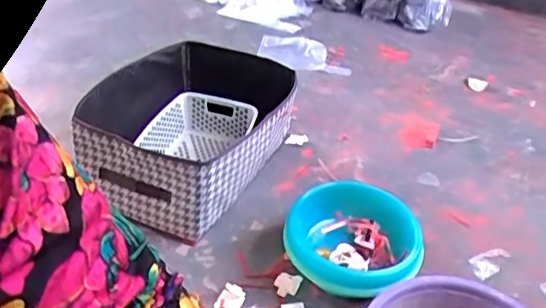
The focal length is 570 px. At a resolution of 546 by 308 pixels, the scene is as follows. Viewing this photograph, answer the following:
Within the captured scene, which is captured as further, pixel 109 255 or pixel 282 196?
pixel 282 196

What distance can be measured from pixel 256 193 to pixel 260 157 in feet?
0.321

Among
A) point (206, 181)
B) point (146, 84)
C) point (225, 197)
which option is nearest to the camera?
point (206, 181)

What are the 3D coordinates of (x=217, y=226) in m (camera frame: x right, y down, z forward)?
(-0.112, 0.148, 1.158)

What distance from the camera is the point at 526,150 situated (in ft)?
4.768

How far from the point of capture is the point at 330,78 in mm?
1826

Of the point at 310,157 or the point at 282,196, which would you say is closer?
the point at 282,196

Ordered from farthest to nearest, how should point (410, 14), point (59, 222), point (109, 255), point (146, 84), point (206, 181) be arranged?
1. point (410, 14)
2. point (146, 84)
3. point (206, 181)
4. point (109, 255)
5. point (59, 222)

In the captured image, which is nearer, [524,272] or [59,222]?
[59,222]

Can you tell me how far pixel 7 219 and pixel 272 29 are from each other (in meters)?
1.912

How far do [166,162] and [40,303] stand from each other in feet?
2.513

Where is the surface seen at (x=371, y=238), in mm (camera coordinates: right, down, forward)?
(184, 158, 1071)

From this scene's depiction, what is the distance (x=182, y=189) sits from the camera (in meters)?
1.057

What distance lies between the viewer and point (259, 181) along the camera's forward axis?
1.311 metres

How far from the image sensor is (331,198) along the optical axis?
1127mm

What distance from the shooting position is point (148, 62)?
1.356m

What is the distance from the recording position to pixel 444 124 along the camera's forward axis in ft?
5.242

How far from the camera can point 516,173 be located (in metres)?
1.365

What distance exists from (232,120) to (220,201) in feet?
1.079

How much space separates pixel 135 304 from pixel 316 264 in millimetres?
671

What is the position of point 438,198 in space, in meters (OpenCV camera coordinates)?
(0.368, 0.100, 1.268)

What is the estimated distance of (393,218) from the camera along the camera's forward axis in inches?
42.02

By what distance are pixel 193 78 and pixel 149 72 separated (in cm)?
13.2
